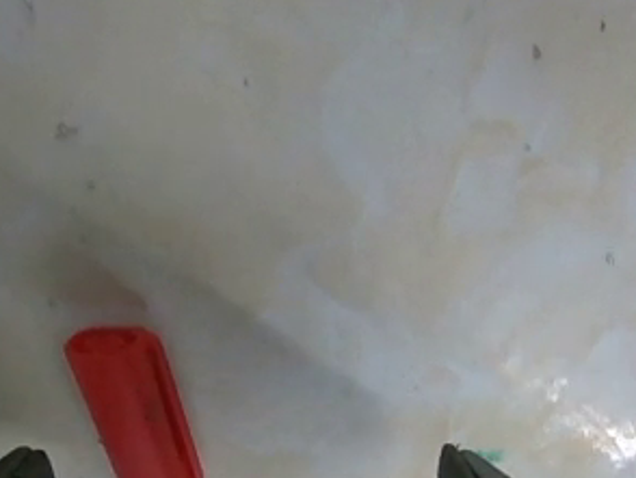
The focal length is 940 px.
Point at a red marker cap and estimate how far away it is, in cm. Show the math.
Position in the image: (133, 433)
Edge pixels: (104, 449), (186, 416)
Size in the image = sqrt((186 - 104)**2 + (449 - 416)**2) = 88 px
Real size ~ 1.5 cm
Depth = focal length * real size / size in the image = 940 * 1.5 / 88 = 16.0 cm
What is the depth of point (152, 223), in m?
0.145
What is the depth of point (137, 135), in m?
0.139
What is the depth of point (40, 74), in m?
0.132
